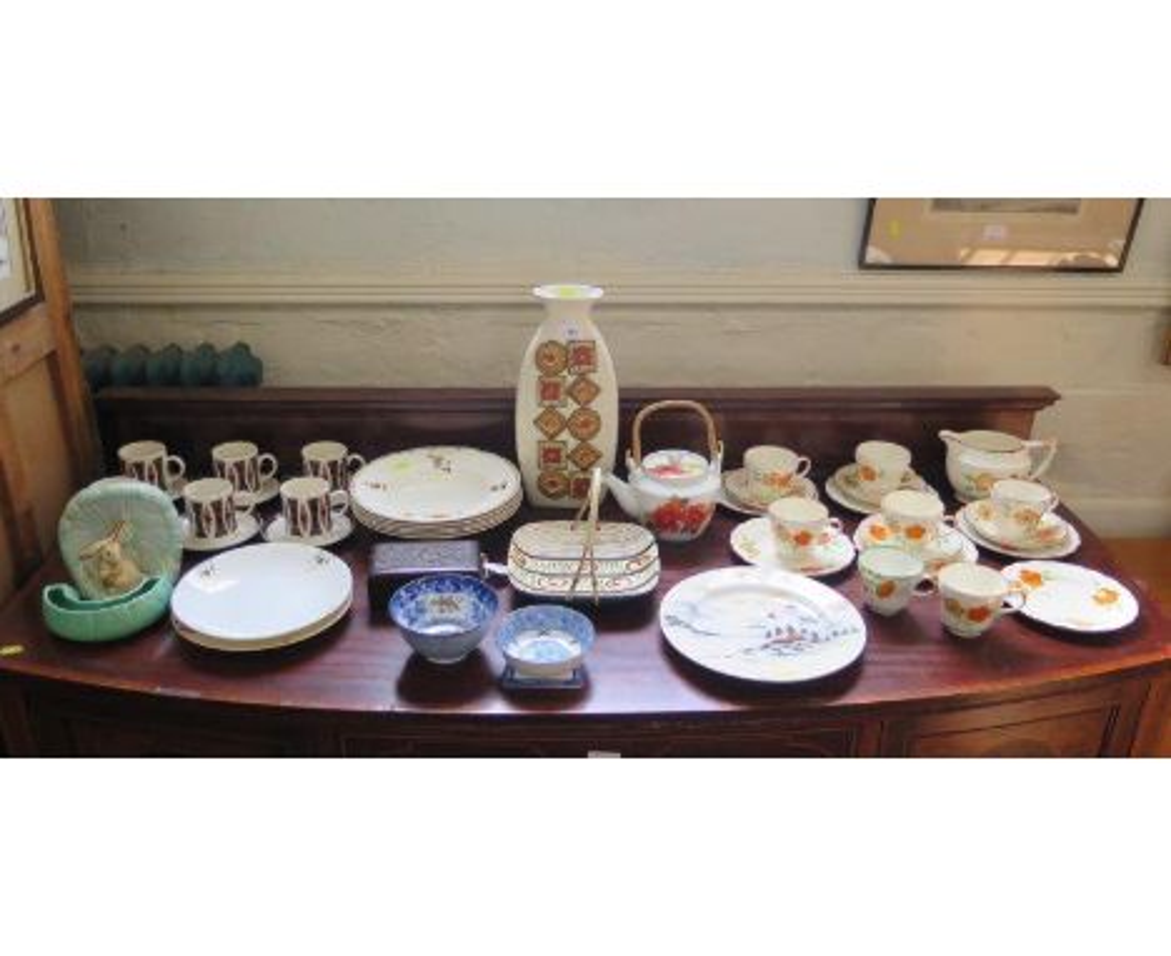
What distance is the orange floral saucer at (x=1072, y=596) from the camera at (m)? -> The camera is 2.16 meters from the orange floral saucer at (x=1072, y=596).
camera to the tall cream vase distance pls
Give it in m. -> Somewhere near 2.27 meters.
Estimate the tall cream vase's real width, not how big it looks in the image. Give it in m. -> 0.14 meters wide.
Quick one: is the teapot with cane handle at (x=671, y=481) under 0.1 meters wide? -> no
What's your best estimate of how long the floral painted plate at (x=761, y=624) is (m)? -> Probably 0.27 meters.
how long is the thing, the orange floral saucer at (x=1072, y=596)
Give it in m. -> It measures roughly 0.18 meters.
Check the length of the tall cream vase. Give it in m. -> Roughly 0.31 meters.
